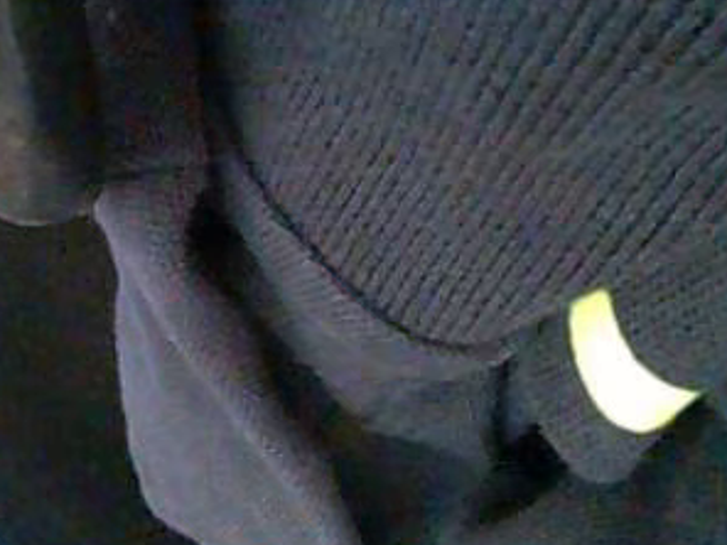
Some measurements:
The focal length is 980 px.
Q: Could you estimate how far the point at (241,111) is from the camera?
A: 8.5 cm
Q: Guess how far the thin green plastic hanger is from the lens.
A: not in view
Q: Give the pixel coordinates of the small yellow tag.
A: (610,369)
